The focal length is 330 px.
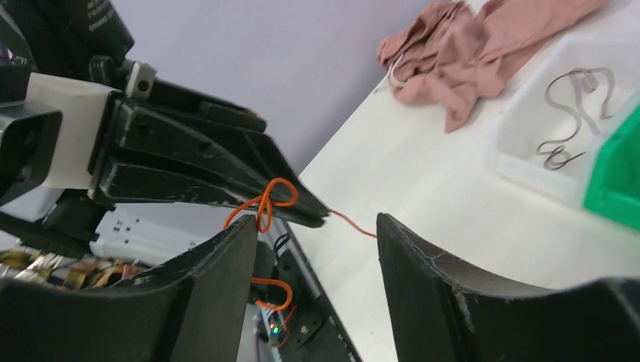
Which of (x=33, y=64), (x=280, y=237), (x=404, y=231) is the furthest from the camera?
(x=280, y=237)

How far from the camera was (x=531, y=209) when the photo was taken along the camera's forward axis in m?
0.39

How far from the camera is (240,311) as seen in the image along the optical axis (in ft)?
0.38

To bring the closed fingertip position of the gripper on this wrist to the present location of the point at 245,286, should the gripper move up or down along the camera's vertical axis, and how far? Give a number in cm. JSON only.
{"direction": "down", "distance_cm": 2.3}

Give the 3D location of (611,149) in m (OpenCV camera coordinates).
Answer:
(0.267, -0.029, 0.295)

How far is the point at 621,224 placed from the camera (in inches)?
12.02

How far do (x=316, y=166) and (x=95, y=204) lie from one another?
455 millimetres

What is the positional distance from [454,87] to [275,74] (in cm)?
38.4

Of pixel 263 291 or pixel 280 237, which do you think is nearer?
pixel 263 291

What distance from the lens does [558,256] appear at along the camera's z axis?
1.142ft

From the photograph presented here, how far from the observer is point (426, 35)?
61.5 centimetres

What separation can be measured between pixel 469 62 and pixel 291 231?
0.47 m

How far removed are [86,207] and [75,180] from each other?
327 millimetres

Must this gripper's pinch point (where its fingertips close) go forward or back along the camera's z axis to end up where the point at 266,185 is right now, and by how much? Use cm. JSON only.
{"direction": "forward", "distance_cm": 4.3}

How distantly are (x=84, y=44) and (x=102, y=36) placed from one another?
0.037 feet

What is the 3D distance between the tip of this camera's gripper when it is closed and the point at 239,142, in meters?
0.10

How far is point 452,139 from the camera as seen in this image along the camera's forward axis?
0.54 m

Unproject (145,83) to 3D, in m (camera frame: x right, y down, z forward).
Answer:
(-0.094, -0.054, 0.176)

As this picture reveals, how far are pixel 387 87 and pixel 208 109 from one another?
61.8 cm

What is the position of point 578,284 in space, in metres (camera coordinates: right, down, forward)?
(0.260, 0.103, 0.323)

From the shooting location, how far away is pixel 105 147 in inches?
6.74

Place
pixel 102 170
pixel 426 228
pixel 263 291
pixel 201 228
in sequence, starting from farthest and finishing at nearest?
1. pixel 201 228
2. pixel 263 291
3. pixel 426 228
4. pixel 102 170

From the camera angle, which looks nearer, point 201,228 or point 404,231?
point 404,231

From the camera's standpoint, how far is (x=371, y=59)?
2.624 feet

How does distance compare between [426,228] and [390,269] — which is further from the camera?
[426,228]

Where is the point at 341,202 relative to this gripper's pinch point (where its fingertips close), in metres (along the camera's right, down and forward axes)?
(0.047, 0.024, 0.498)

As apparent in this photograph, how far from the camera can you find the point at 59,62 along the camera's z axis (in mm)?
203
